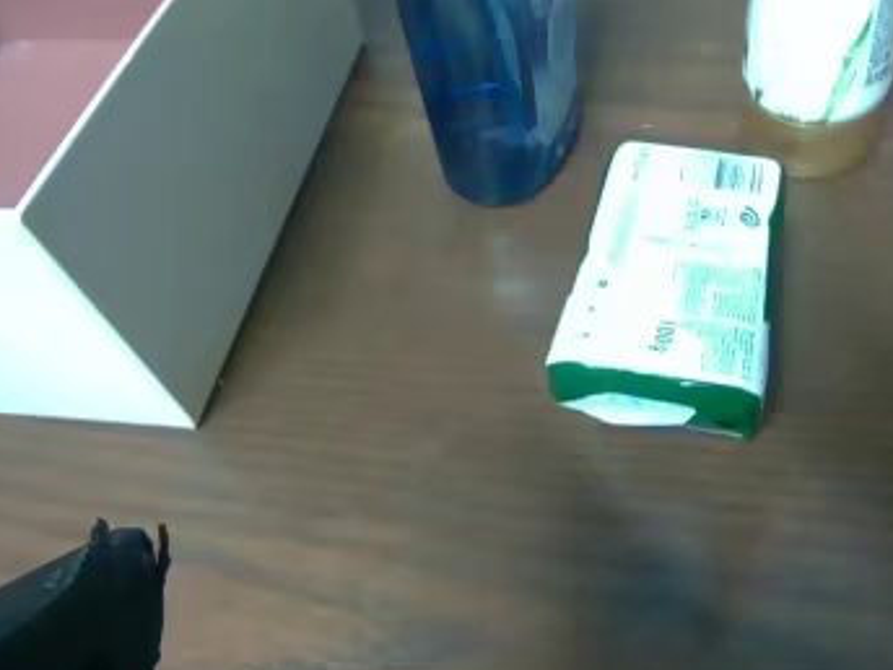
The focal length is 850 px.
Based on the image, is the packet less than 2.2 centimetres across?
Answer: no
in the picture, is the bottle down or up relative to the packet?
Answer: up
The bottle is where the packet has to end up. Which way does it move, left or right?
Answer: left
